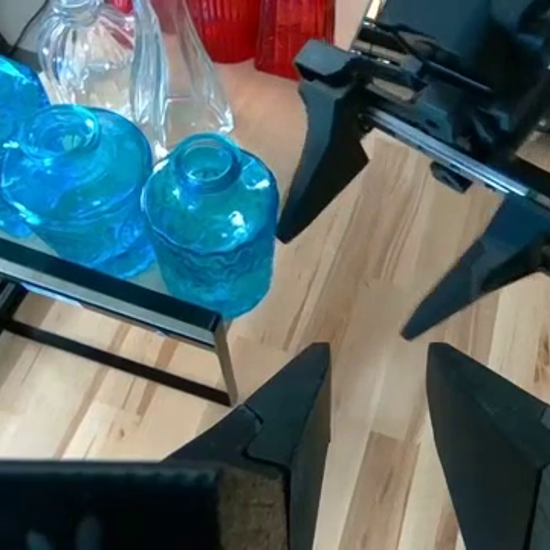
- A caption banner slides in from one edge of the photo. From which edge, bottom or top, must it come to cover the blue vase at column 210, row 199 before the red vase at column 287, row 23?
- Bottom
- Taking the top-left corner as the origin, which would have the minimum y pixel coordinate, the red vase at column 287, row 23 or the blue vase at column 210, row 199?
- The red vase
